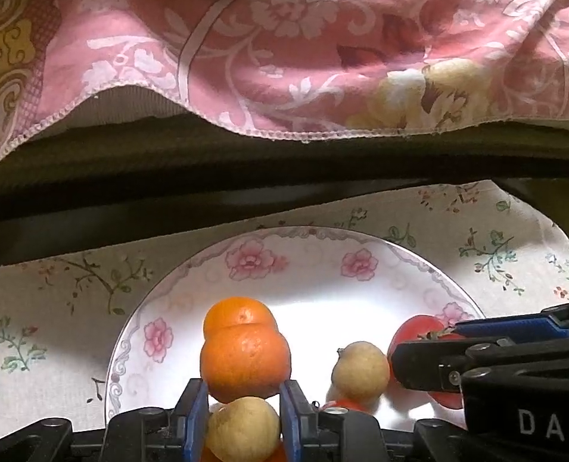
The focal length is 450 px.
the spot at pixel x=108, y=273 distance from lens (inches) = 9.4
range to the soft pink flowered quilt seen at x=309, y=41 (inches) = 7.9
the spot at pixel x=301, y=2 behind the spot at pixel x=403, y=368 (depth) (inches) = 1.1
farther object (the small round tan fruit seen at x=242, y=430 | the spot at pixel x=153, y=318) = spot at pixel x=153, y=318
